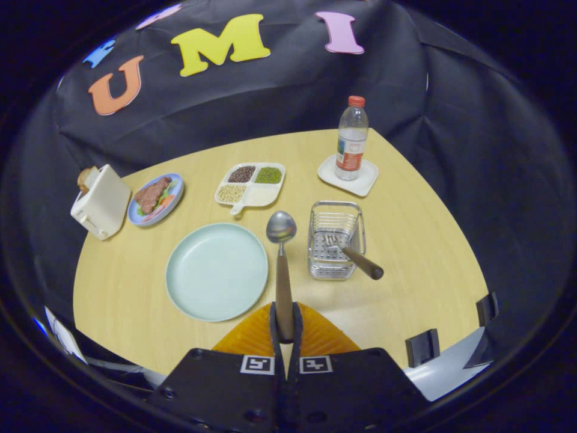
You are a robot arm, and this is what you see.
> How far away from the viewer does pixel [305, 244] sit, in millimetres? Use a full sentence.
The z-distance from the camera to pixel [305, 244] is 352 mm.
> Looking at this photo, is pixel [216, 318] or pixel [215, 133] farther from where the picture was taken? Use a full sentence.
Between pixel [216, 318] and pixel [215, 133], the one lying at greater depth is pixel [215, 133].
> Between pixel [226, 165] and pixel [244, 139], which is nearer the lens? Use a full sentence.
For pixel [244, 139] versus pixel [226, 165], closer to the camera is pixel [226, 165].
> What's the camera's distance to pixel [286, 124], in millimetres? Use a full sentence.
The estimated depth of pixel [286, 124] from the camera is 705 mm.
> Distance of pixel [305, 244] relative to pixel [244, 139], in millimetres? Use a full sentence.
A string stretched from pixel [244, 139] to pixel [305, 244] would measure 609 mm.
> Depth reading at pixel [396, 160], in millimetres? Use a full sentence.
The distance from the camera to pixel [396, 160] is 493 mm.
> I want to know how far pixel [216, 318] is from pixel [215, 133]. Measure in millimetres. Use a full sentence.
The vector from pixel [216, 318] to pixel [215, 133] has a length of 736 mm.
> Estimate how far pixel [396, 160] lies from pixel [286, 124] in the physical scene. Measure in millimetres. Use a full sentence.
From pixel [286, 124] to pixel [396, 160] it is 458 mm.
